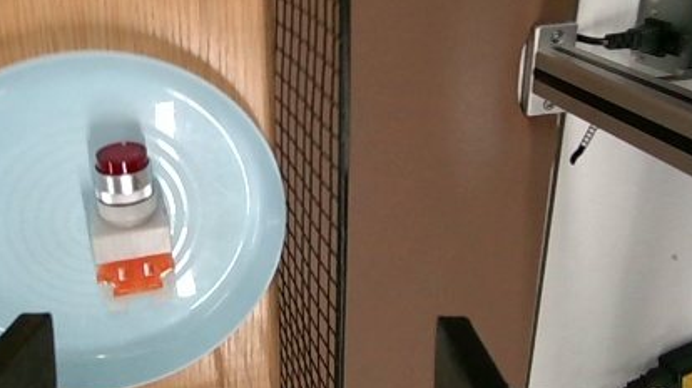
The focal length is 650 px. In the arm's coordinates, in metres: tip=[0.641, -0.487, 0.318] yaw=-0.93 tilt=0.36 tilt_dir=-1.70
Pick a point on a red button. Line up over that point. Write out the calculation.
Red button: pixel (122, 158)
Going straight down, the gripper lands at: (175, 127)
Gap right in the image ≈ -0.027 m
Gap up in the image ≈ -0.009 m
Image right, in the arm's axes = (cos(yaw), sin(yaw)) = (cos(-0.93), sin(-0.93)) = (0.598, -0.802)
Image up, in the arm's axes = (-sin(yaw), cos(yaw)) = (0.802, 0.598)
Move = gap right × image right + gap up × image up = -0.027 × (0.598, -0.802) + (-0.009) × (0.802, 0.598) = (-0.023, 0.016) m
New position = tip + move = (0.641, -0.487) + (-0.023, 0.016) = (0.618, -0.471) m
Length of the move = √((-0.023)² + 0.016²) = 0.028 m
Lined up before moving (within 0.02 m)? 0.028 ≥ 0.02, so no
